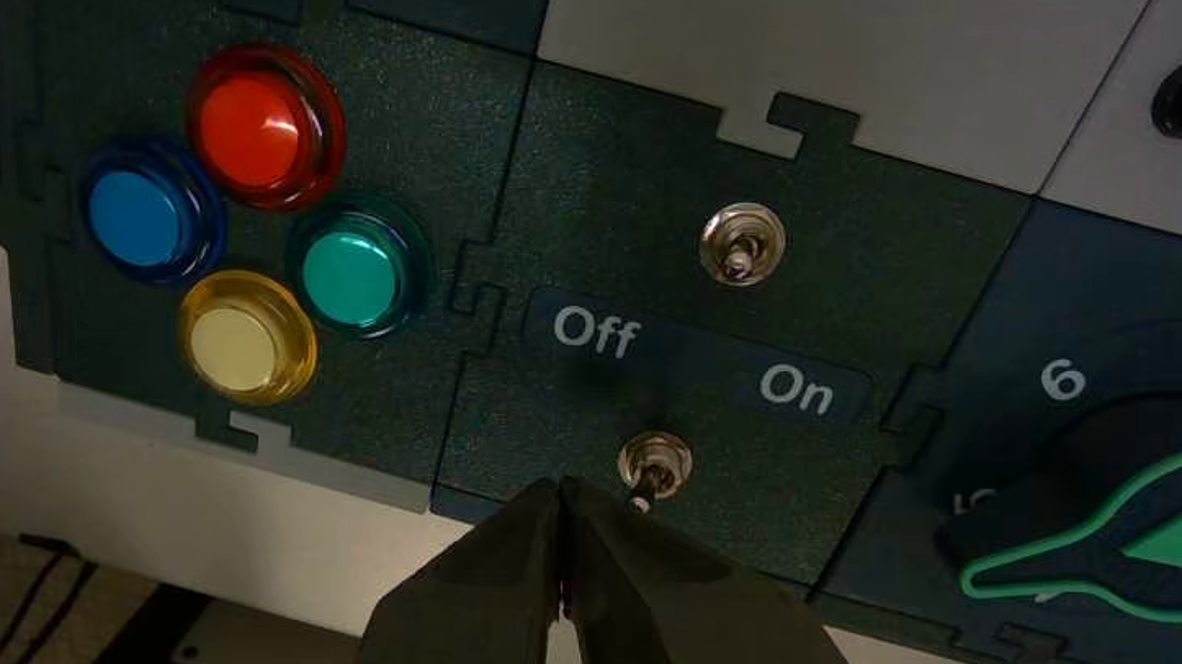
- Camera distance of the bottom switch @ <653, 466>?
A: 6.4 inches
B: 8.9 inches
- A: 6.4 inches
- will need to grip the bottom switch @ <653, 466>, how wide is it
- 0.7 inches.
